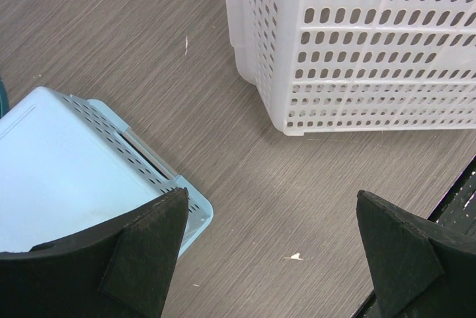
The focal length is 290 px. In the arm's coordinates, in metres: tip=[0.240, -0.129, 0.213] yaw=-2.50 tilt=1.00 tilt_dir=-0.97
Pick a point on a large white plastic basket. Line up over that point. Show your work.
Large white plastic basket: pixel (357, 65)
Where the gripper would land: (263, 195)
Error right in the picture ≈ 0.068 m
Error up in the picture ≈ 0.100 m
Picture right, in the arm's axes = (cos(yaw), sin(yaw)) = (cos(-2.50), sin(-2.50)) = (-0.801, -0.598)
Picture up, in the arm's axes = (-sin(yaw), cos(yaw)) = (0.598, -0.801)
Move = error right × picture right + error up × picture up = 0.068 × (-0.801, -0.598) + 0.100 × (0.598, -0.801) = (0.005, -0.121) m
New position = tip + move = (0.240, -0.129) + (0.005, -0.121) = (0.245, -0.250) m
Length of the move = √(0.005² + (-0.121)²) = 0.121 m
Lined up already (within 0.02 m)? 0.121 ≥ 0.02, so no
